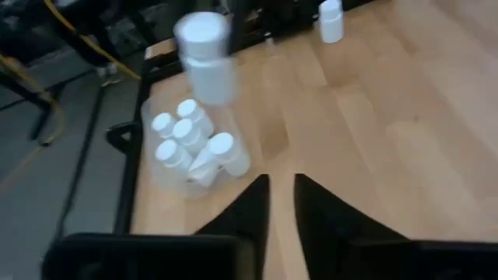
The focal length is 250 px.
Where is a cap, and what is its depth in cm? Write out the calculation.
Position in the image: (201, 29)
Endpoints: (175, 34), (227, 34)
Span in pixels = 227 - 175 = 52 px
True span ≈ 4.0 cm
Distance = focal length · true span / span in pixels = 250 · 4.0 / 52 = 19.2 cm
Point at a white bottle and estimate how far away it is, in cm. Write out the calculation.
Position in the image: (227, 148)
Endpoints: (219, 162), (241, 145)
Span in pixels = √((241 - 219)² + (162 - 145)²) = 28 px
True span ≈ 4.0 cm
Distance = focal length · true span / span in pixels = 250 · 4.0 / 28 = 35.7 cm
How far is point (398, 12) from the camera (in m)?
0.487
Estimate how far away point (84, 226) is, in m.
1.561
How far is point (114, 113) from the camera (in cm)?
211.0
